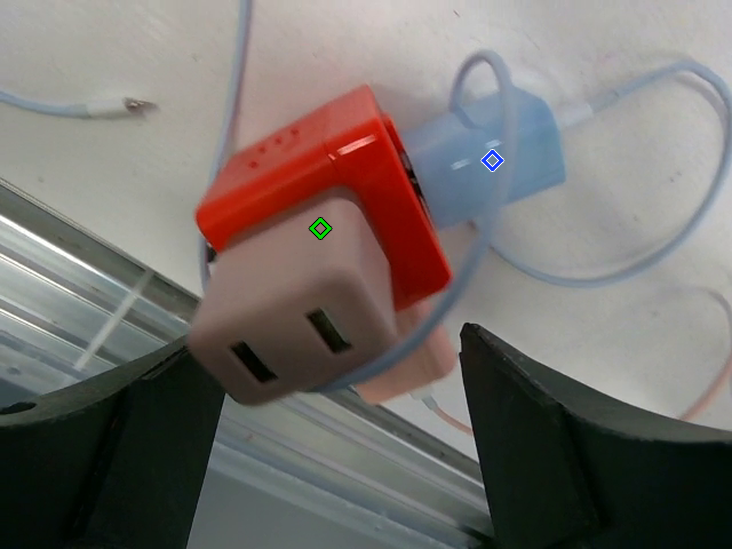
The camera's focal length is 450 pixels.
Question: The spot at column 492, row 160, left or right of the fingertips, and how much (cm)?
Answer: 4 cm to the right

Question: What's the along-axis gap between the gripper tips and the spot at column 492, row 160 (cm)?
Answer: 3 cm

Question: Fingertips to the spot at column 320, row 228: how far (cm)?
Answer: 6 cm

